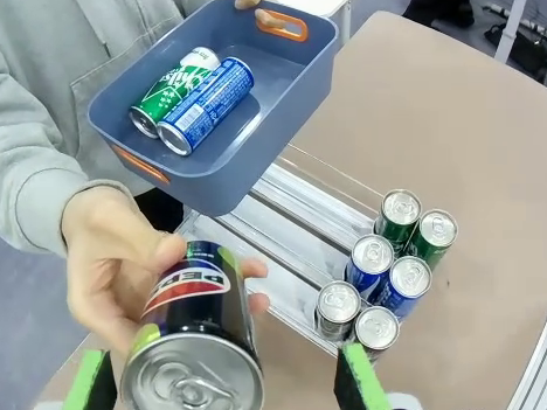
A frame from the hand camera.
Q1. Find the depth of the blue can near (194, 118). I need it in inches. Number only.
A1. 18.1

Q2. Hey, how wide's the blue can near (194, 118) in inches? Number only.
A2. 1.9

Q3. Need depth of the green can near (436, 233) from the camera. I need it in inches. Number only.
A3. 18.8

